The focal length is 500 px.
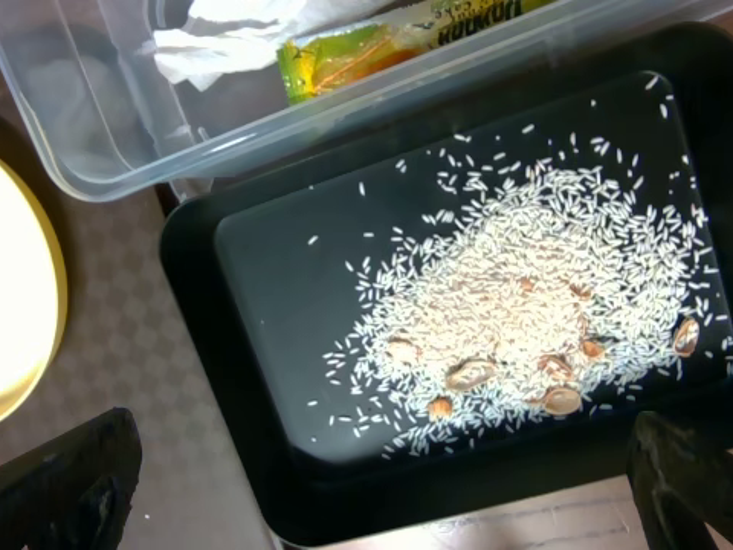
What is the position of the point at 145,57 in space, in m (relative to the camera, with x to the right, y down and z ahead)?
(-0.115, -0.113, 0.258)

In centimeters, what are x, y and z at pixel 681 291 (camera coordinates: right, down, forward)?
(16.2, 0.8, 24.9)

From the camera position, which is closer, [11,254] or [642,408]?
[642,408]

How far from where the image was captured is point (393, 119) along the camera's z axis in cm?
23.6

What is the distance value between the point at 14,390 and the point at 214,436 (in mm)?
123

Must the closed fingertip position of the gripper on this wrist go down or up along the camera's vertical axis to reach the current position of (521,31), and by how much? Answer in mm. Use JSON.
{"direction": "up", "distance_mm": 107}

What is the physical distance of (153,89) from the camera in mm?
260

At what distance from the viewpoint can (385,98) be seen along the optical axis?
0.535 feet

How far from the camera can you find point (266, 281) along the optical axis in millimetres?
276

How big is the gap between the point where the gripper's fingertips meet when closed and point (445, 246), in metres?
0.18

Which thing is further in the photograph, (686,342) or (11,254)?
(11,254)

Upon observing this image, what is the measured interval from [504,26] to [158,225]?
0.689 ft

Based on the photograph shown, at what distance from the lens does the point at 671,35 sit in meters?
0.20

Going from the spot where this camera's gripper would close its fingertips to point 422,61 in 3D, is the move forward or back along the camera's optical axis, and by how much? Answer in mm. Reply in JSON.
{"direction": "forward", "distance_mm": 58}

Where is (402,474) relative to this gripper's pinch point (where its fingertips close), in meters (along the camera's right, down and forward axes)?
(0.019, 0.080, 0.188)

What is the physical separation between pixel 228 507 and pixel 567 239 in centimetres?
25.0

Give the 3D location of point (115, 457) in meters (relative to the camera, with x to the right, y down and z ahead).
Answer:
(-0.045, 0.033, 0.089)

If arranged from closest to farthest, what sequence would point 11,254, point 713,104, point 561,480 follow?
point 713,104, point 561,480, point 11,254

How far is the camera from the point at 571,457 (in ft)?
0.85

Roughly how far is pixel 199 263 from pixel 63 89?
10.6 centimetres

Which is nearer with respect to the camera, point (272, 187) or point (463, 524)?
point (272, 187)

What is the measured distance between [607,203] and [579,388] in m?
0.10

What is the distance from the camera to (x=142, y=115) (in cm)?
26.1

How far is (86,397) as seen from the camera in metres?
0.30

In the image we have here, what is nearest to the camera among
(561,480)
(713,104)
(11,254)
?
(713,104)

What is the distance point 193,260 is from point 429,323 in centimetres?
13.0

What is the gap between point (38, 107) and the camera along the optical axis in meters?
0.17
